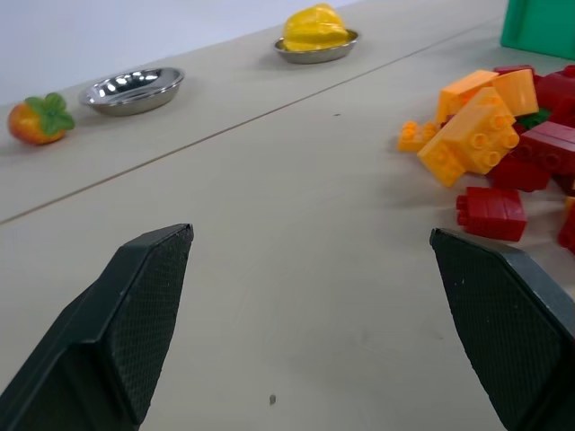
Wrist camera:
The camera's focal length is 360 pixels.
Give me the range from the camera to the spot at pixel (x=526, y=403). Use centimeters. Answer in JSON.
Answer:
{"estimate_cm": 6.3}
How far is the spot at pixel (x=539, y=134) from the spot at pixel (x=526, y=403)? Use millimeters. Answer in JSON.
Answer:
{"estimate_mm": 197}
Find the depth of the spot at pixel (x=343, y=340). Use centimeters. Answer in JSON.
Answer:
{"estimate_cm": 15.3}
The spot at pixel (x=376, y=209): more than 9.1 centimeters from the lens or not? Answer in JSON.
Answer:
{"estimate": true}
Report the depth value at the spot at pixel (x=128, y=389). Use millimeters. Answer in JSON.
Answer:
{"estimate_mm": 62}
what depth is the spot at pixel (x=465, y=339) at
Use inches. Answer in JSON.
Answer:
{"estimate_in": 3.3}
